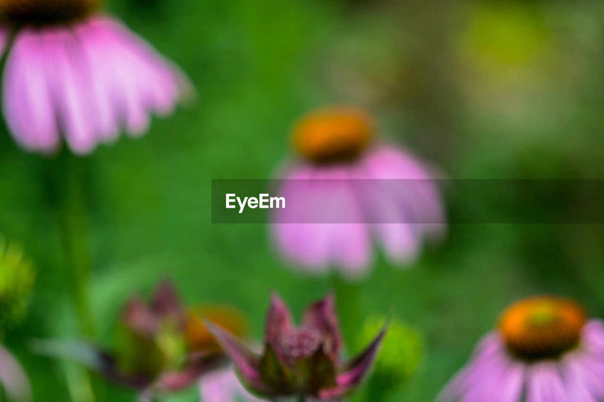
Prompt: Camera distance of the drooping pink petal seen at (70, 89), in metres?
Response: 0.435 m

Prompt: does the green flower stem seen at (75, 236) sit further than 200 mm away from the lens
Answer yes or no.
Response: yes

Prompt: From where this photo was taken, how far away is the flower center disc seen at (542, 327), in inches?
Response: 15.4 in

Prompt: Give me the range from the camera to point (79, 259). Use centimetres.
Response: 39.8 cm

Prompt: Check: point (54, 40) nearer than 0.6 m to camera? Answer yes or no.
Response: yes

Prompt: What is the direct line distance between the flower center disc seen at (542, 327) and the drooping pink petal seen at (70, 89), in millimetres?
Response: 172 mm

